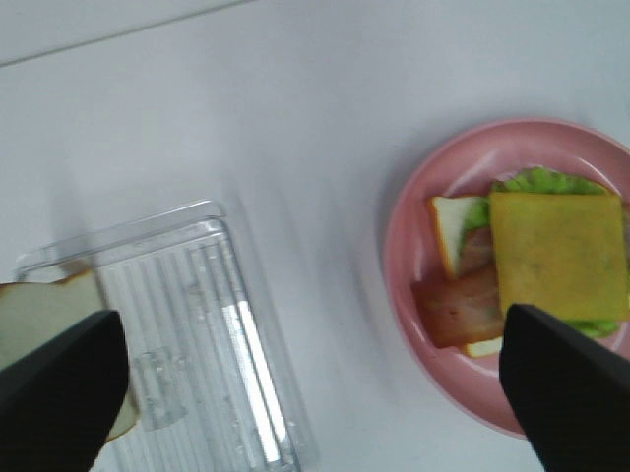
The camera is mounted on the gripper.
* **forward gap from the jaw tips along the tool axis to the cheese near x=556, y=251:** 0.175 m
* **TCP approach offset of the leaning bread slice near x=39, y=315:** 0.159 m
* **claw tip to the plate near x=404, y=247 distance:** 0.226 m
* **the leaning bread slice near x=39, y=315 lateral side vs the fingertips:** left
